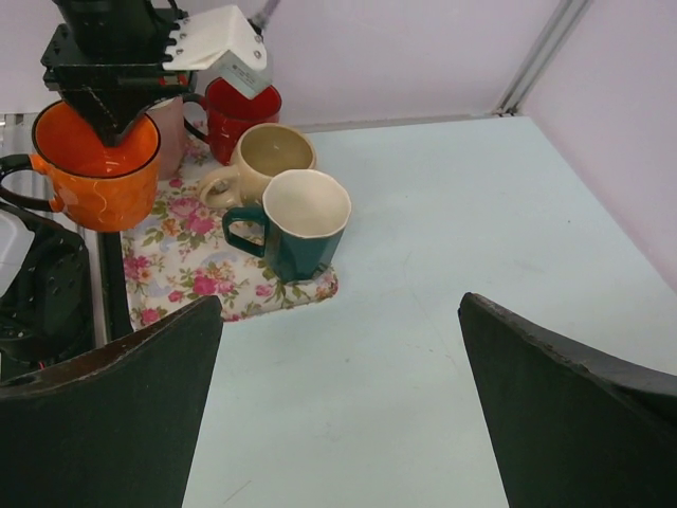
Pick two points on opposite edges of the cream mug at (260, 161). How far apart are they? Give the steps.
Real size ~ 13.5 cm
Edge pixels: (200, 201), (302, 134)
Size in pixels = sqrt((302 - 200)**2 + (201 - 134)**2) = 122 px
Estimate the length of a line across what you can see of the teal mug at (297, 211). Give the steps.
Real size ~ 10.5 cm
Edge pixels: (264, 258), (324, 174)
Size in pixels = sqrt((324 - 264)**2 + (258 - 174)**2) = 103 px
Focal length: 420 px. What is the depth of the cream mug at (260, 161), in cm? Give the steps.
Depth = focal length * real size / size in pixels = 420 * 13.5 / 122 = 46.5 cm
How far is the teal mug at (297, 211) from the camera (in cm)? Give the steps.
Depth = focal length * real size / size in pixels = 420 * 10.5 / 103 = 42.8 cm
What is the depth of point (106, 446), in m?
0.078
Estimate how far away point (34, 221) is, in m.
0.283
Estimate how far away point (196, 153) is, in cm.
53.3
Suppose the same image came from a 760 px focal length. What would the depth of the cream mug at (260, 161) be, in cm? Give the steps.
Depth = focal length * real size / size in pixels = 760 * 13.5 / 122 = 84.1 cm
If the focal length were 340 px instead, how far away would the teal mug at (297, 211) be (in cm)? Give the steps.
Depth = focal length * real size / size in pixels = 340 * 10.5 / 103 = 34.7 cm
